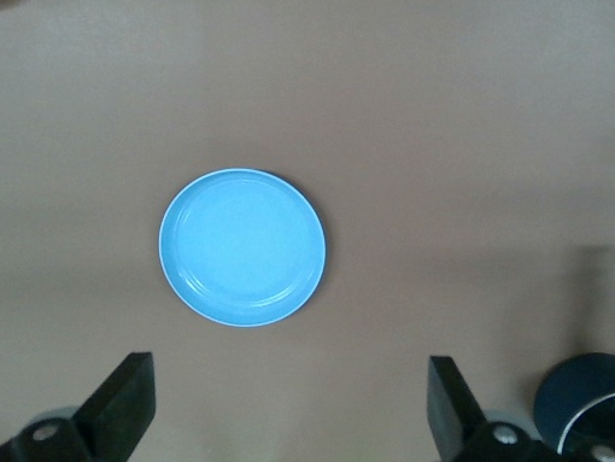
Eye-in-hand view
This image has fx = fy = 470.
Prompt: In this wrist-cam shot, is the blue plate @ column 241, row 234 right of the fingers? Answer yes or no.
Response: No

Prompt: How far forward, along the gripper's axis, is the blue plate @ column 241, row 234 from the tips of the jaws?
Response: 40.6 centimetres

